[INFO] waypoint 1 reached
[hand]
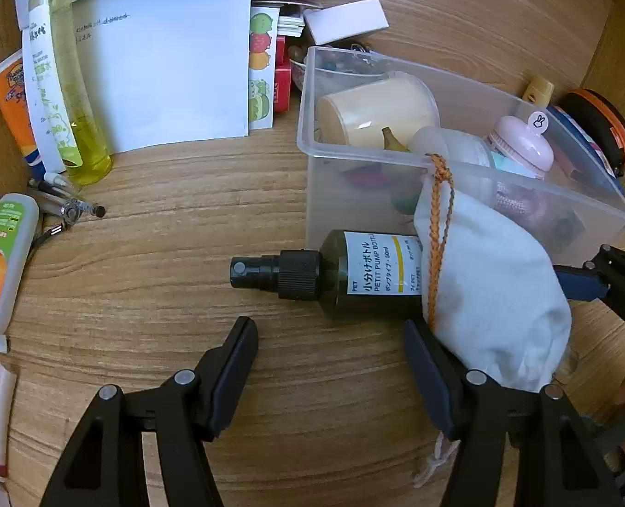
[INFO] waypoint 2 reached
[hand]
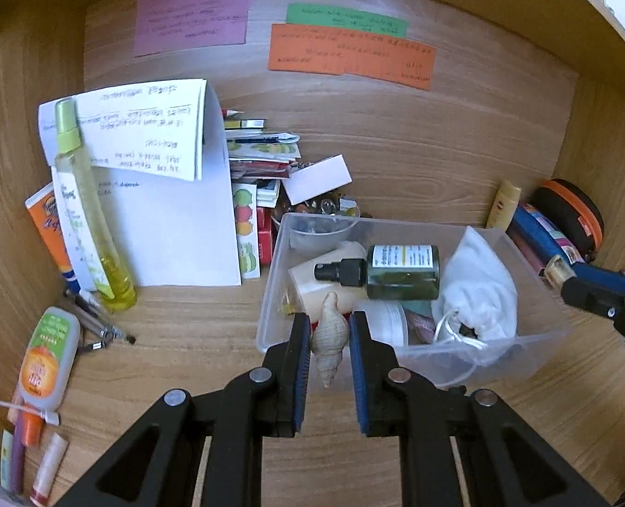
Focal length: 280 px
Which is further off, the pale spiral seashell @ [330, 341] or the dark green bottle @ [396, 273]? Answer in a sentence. Between the pale spiral seashell @ [330, 341] and the dark green bottle @ [396, 273], the more distant from the lens is the dark green bottle.
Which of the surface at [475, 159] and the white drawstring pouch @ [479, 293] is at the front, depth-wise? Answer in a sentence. In this photo, of the surface at [475, 159] and the white drawstring pouch @ [479, 293], the one closer to the camera is the white drawstring pouch @ [479, 293].
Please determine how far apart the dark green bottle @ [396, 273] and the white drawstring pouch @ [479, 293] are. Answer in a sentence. The dark green bottle @ [396, 273] and the white drawstring pouch @ [479, 293] are 0.067 m apart.
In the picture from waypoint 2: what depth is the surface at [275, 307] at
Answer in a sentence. Relative to the camera, the surface at [275, 307] sits at a depth of 0.206 m.
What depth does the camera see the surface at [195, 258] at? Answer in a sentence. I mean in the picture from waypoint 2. The surface at [195, 258] lies at roughly 0.277 m from the camera.
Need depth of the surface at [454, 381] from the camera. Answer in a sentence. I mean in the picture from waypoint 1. The camera depth at the surface at [454, 381] is 0.071 m.
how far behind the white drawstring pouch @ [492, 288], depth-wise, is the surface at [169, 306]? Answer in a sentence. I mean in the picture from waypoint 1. The surface at [169, 306] is more remote from the camera than the white drawstring pouch @ [492, 288] by 0.045 m.
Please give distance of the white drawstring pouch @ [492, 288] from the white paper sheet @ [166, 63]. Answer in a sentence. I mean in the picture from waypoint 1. distance from the white drawstring pouch @ [492, 288] to the white paper sheet @ [166, 63] is roughly 0.242 m
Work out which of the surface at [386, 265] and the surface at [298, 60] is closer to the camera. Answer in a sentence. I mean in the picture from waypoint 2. In the depth comparison of the surface at [386, 265] and the surface at [298, 60], the closer one is the surface at [386, 265].
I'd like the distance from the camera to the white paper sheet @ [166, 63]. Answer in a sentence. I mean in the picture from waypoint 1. The z-distance from the camera to the white paper sheet @ [166, 63] is 0.155 m.
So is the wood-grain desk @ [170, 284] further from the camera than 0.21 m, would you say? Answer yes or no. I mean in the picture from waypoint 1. no
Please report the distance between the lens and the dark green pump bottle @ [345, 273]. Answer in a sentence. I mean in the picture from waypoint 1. The distance from the camera to the dark green pump bottle @ [345, 273] is 0.105 m.
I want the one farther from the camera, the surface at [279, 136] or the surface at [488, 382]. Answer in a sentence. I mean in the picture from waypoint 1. In terms of distance to the camera, between the surface at [279, 136] and the surface at [488, 382] the larger belongs to the surface at [279, 136].
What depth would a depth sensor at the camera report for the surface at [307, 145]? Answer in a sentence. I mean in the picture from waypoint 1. The camera sees the surface at [307, 145] at a depth of 0.092 m.
